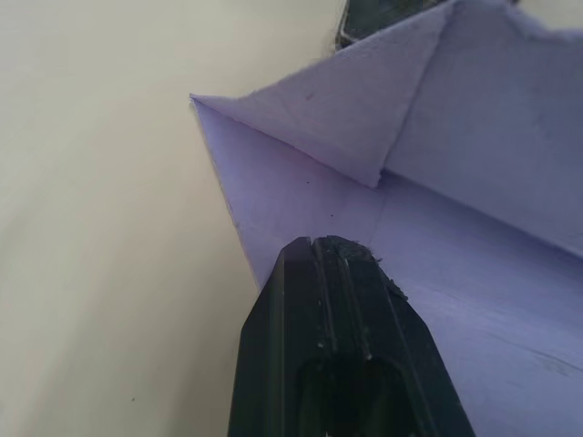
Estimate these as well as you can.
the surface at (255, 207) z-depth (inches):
4
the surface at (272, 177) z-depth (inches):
4
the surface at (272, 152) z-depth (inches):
4
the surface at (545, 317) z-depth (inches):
4
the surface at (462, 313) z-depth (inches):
4
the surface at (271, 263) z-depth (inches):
4
